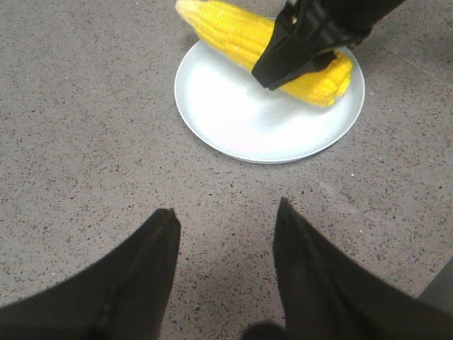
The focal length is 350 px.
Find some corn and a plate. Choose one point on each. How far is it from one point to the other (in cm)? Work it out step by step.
Corn: pixel (239, 33), depth ~ 32.7 cm
Plate: pixel (255, 124), depth ~ 33.5 cm
Difference in the image plane ~ 8.6 cm
Depth difference = 33.5 - 32.7 = 0.8 cm
Distance = sqrt(difference in the image plane**2 + depth difference**2) = sqrt(8.6**2 + 0.8**2) = 8.6 cm
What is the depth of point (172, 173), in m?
0.317
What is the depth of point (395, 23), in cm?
39.8
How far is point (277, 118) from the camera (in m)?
0.337
